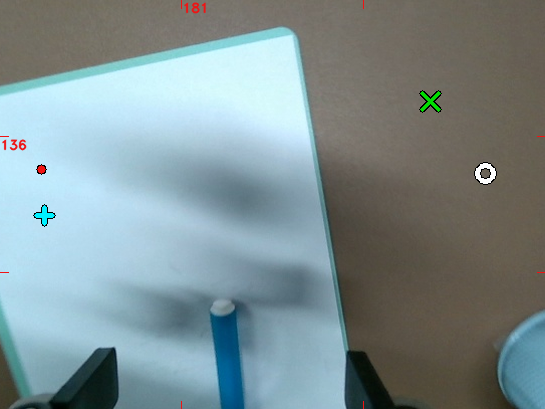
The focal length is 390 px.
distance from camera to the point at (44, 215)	23.1 cm
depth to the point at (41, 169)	22.7 cm
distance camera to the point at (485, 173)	24.1 cm
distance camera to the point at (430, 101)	23.2 cm
